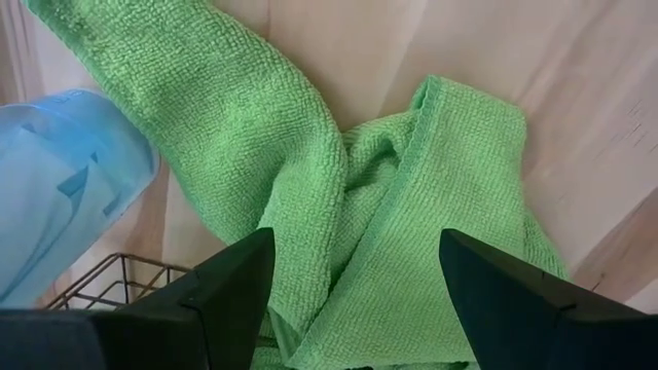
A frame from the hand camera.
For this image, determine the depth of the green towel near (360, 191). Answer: The camera is 13 centimeters from the green towel.
